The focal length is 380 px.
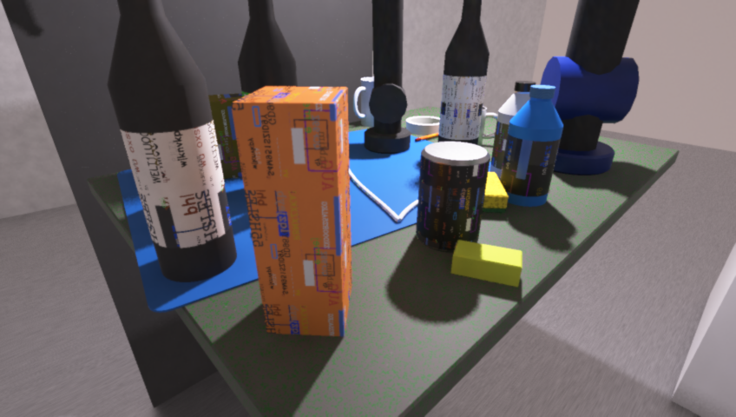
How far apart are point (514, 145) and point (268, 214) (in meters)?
0.375

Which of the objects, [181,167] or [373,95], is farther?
[373,95]

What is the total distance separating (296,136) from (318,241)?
7.8 centimetres

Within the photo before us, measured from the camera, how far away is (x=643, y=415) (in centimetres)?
114.8

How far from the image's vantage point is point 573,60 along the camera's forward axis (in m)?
0.611

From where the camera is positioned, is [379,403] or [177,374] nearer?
[379,403]

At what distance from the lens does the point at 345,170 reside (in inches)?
11.57

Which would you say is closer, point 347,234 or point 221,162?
point 347,234

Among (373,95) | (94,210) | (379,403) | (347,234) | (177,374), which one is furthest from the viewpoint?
(177,374)

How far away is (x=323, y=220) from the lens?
0.866ft

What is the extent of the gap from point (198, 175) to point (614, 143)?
848mm

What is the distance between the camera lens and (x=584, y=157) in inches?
24.79

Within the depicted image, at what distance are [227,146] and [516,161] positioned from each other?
44.0 centimetres

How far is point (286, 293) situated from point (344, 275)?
0.047 metres

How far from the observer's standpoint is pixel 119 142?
0.882 metres

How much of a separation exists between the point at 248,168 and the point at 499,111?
1.564ft

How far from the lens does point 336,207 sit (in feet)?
0.849

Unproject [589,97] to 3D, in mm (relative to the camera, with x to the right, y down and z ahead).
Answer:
(356, -178, 604)

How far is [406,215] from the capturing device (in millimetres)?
506

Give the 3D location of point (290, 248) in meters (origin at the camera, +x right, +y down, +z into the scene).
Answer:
(-0.057, 0.030, 0.276)

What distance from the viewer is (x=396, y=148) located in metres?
0.741

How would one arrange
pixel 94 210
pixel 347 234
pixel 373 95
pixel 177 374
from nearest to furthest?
1. pixel 347 234
2. pixel 373 95
3. pixel 94 210
4. pixel 177 374

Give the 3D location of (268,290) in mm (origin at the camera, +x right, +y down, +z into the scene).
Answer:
(-78, 64, 294)
